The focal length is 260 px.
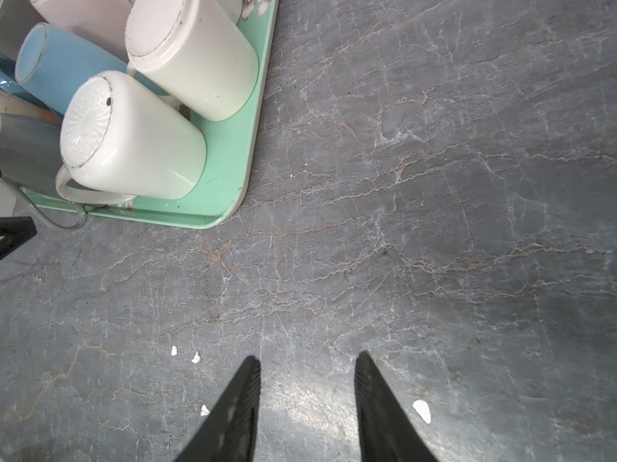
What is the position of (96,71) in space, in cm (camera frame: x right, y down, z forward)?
(-20.9, -14.8, 25.1)

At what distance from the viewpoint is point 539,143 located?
0.514ft

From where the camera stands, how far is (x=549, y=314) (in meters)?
0.146

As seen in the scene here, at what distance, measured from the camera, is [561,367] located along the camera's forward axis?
0.465 feet

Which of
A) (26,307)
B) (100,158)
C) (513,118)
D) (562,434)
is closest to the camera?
(562,434)

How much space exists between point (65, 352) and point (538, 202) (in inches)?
19.78

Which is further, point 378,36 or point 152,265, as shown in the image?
point 152,265

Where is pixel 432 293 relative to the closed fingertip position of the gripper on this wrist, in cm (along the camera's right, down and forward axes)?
(8.2, -1.0, 7.5)

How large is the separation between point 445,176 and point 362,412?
0.150 metres

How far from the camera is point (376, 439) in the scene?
0.216 feet

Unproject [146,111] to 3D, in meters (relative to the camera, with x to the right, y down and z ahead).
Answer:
(-0.130, -0.090, 0.205)

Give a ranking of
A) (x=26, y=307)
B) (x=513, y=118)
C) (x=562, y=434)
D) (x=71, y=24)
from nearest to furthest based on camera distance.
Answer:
(x=562, y=434)
(x=513, y=118)
(x=71, y=24)
(x=26, y=307)

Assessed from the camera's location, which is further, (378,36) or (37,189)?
(37,189)

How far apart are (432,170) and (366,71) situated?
9.6 centimetres

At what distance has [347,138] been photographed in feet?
0.684

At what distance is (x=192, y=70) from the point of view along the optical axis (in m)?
0.204

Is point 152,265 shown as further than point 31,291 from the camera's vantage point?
No

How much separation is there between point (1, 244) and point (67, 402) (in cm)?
23.8

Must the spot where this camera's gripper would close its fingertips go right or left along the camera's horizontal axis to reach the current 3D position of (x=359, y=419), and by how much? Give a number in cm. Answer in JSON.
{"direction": "right", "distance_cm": 1.7}

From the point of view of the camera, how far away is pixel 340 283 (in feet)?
0.645

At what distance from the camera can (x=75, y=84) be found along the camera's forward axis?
244 mm

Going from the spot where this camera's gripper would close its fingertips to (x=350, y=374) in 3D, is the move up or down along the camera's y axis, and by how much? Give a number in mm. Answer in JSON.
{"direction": "down", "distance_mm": 46}

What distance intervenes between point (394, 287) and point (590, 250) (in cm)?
10.3

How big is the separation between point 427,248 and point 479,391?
80 mm

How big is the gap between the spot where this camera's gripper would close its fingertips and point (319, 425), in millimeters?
125

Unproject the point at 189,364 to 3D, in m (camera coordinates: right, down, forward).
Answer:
(-0.110, 0.116, 0.246)

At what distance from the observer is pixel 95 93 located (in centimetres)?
20.3
